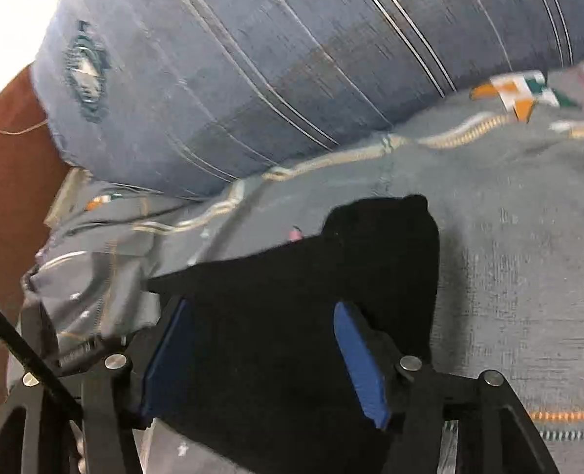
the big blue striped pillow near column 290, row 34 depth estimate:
24.5 cm
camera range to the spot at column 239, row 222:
34.4 cm
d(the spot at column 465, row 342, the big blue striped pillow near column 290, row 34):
29.0 cm
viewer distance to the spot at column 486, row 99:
20.7 cm
